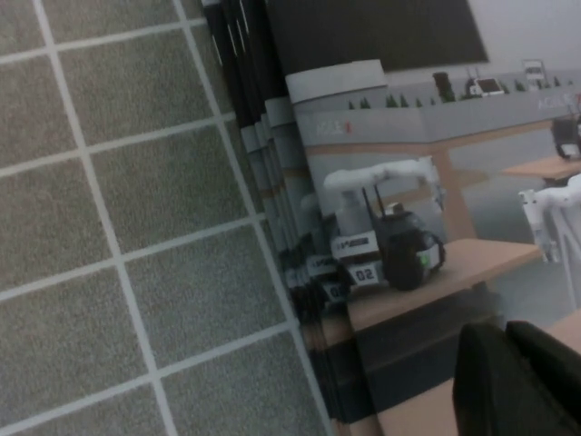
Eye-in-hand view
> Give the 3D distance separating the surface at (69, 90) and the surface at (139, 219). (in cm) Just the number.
5.4
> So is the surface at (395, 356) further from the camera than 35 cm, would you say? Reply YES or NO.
NO.
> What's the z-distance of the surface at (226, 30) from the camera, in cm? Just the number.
20.8
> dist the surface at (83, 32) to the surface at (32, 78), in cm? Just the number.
2.6
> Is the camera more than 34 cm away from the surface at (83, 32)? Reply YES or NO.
NO.
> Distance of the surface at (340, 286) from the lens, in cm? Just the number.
18.2
